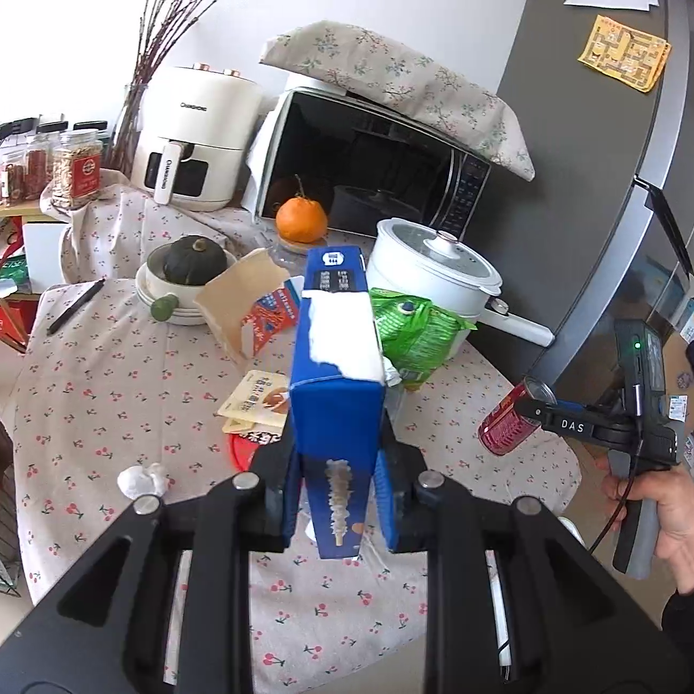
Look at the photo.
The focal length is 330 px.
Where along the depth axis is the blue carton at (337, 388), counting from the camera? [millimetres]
79mm.
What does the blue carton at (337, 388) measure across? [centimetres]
2.3cm.
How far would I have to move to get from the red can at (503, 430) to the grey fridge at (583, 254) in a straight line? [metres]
0.508m.
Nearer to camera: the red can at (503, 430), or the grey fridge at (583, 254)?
The red can.
